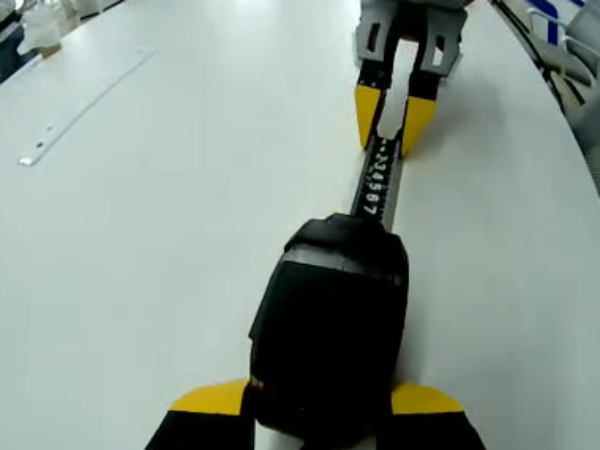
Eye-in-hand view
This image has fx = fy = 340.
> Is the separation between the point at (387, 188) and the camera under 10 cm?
Nope.
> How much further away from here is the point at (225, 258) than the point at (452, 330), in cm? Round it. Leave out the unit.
4
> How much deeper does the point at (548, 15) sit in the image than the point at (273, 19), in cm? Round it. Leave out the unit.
159
